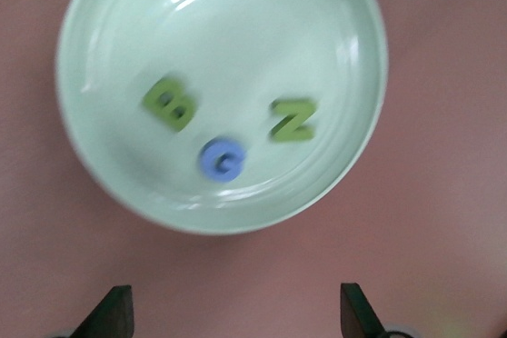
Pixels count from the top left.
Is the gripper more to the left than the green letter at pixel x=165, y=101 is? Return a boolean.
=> False
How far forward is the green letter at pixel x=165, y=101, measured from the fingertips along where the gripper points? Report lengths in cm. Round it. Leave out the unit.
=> 7
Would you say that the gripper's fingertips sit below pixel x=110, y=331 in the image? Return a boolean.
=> False
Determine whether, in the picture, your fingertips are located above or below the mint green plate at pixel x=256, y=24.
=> Below
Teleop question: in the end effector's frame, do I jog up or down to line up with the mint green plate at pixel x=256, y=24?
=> up
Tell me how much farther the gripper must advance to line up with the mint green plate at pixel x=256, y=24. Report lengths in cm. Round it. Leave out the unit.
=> 7
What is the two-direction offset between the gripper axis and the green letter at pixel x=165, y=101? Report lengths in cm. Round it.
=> left by 5; up by 9
